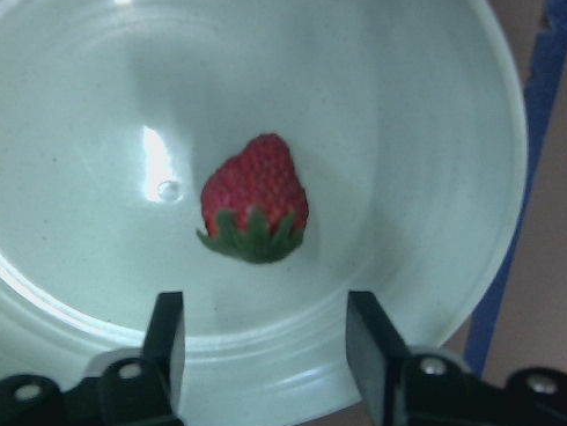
Q: From the fingertips, how would one move along the gripper's axes to arrive at the pale mint-green plate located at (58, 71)?
A: 5.8 cm to the left, 7.2 cm up, 0.3 cm forward
